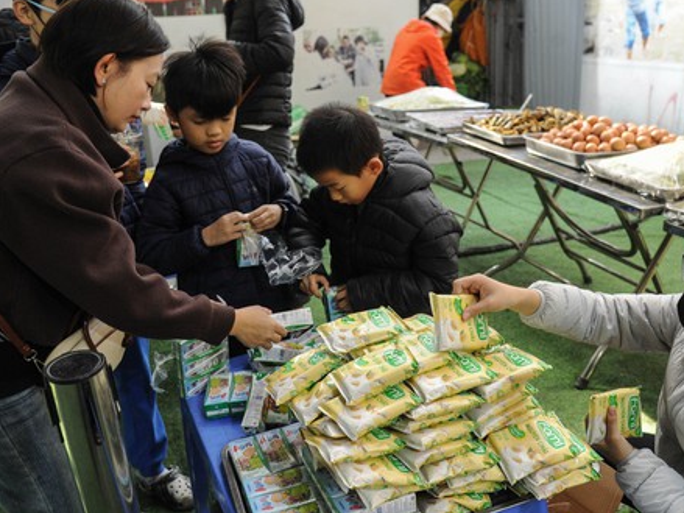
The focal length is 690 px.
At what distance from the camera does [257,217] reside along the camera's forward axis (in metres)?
2.16

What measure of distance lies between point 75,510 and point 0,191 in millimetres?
816

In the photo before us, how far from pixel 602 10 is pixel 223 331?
23.9ft

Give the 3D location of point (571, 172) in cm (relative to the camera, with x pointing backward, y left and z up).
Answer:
(-337, -114, 42)

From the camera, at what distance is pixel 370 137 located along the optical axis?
2.04 m

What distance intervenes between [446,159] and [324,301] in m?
6.19

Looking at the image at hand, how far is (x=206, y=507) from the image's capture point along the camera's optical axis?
226 cm

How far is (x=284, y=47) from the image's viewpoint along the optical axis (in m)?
3.28

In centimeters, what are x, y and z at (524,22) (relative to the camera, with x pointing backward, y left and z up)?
(-863, -231, 296)

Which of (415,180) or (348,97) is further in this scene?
(348,97)

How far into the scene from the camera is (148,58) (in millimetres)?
1467

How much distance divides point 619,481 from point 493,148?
105 inches

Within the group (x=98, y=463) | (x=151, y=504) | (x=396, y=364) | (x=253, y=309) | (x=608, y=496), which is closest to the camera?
(x=98, y=463)

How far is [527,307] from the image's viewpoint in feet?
5.61

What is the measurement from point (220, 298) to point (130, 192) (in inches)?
25.0

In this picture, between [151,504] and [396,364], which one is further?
[151,504]

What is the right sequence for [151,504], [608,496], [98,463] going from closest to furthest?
1. [98,463]
2. [608,496]
3. [151,504]

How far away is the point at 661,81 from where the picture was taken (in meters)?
6.72

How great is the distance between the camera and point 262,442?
5.10 ft

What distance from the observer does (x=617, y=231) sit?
17.5 feet

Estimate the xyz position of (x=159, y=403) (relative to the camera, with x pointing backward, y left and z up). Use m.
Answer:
(-3.28, 0.84, -0.68)

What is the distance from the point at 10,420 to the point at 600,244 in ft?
10.9

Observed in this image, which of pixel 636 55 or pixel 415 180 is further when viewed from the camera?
pixel 636 55
